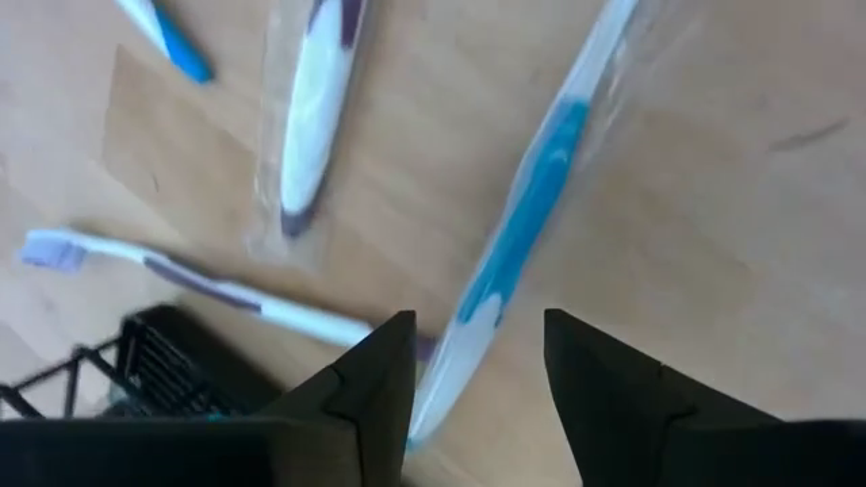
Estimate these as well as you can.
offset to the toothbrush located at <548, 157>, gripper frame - 16 mm to the right, 40 mm up and 7 mm forward
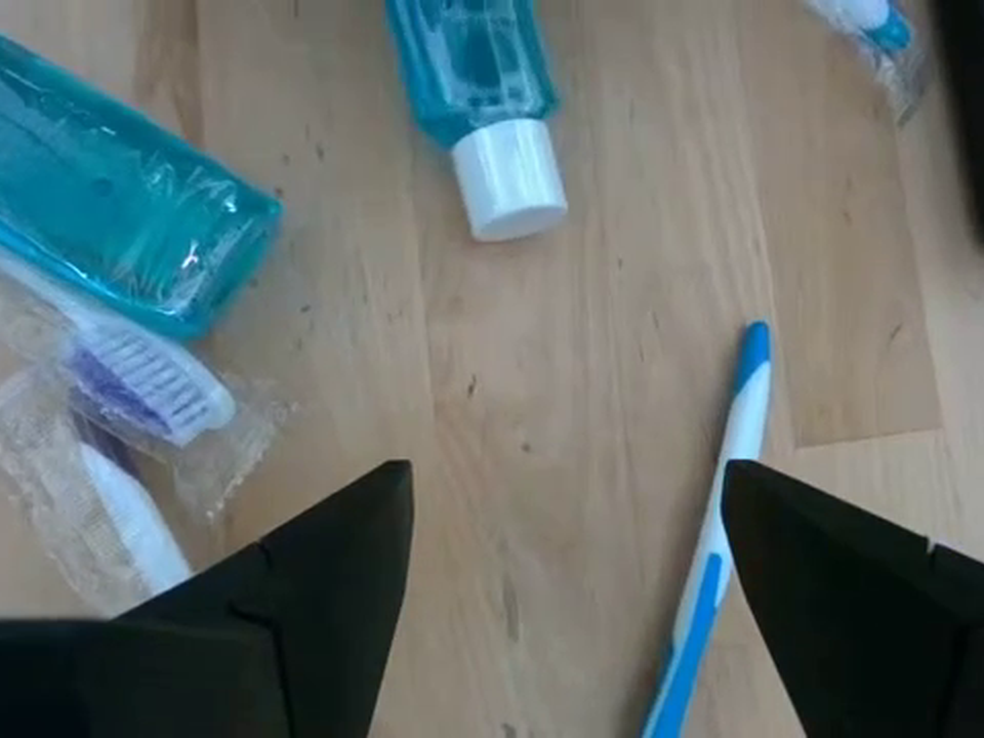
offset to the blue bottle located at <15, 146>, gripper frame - 101 mm to the left, 52 mm up and 32 mm forward
